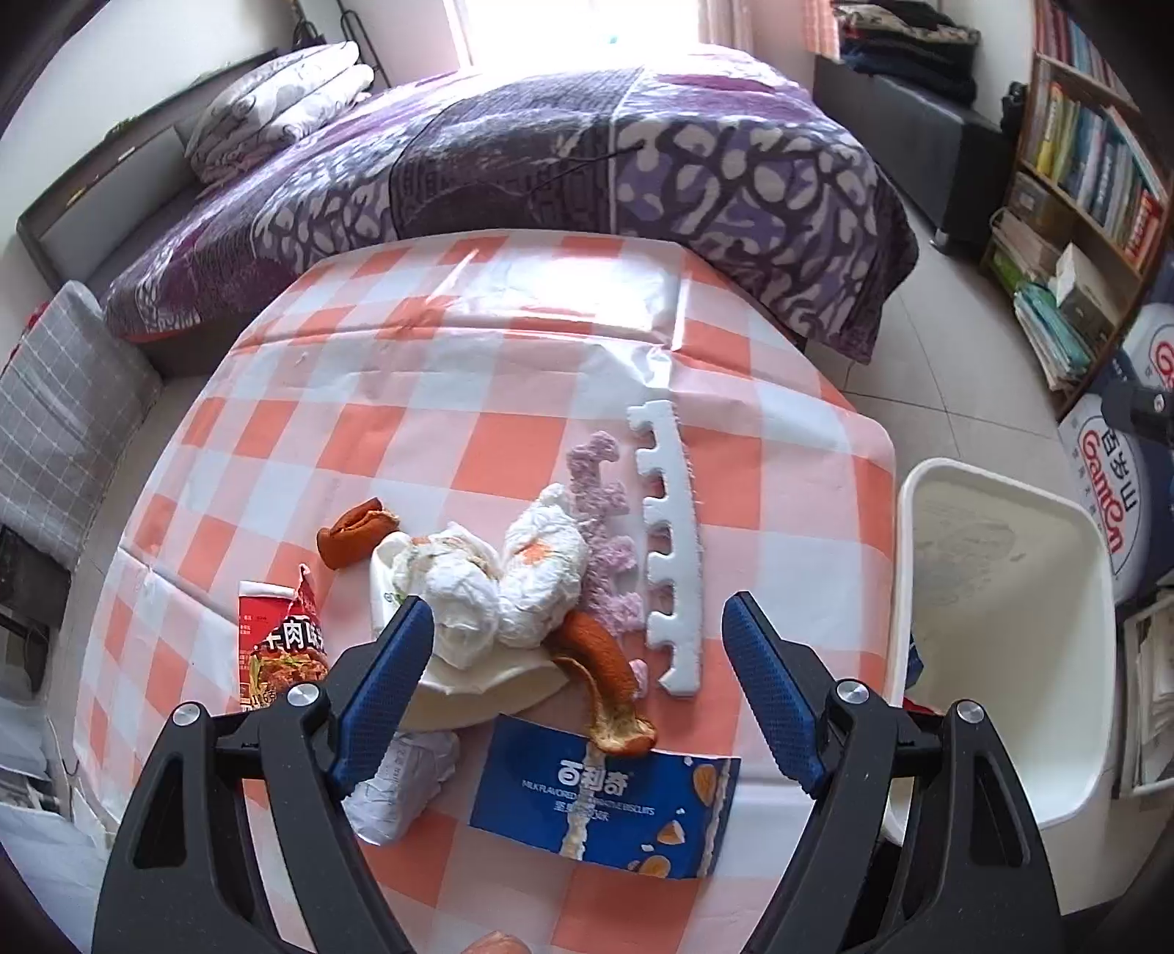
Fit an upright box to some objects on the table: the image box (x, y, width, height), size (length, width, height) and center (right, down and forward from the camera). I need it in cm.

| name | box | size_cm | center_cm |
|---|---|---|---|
| white foam strip | [627, 400, 75, 296] | [14.5, 2.6, 1.7] | [3.8, 2.9, 20.9] |

